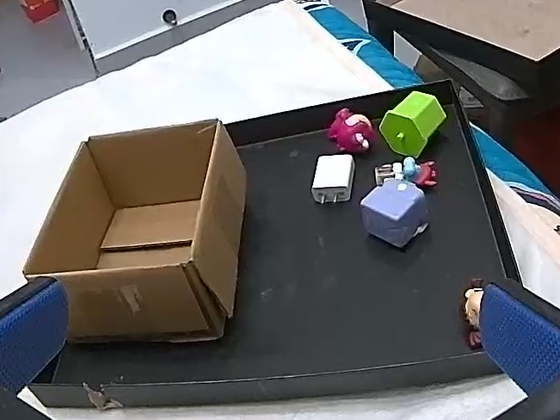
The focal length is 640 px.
[request] Relative to the green block at (418,116), is steering to the right a move toward or away from it?
[reply] Toward
[request] Would the NumPy slice img[:, img.shape[1] // 2:] include the lilac cube at (394,210)?
[reply] Yes
[request] Suppose a fan blew on the lilac cube at (394,210) from the side that faces away from the centre of the picture. Which way would it get pushed, left or right?
[reply] Left
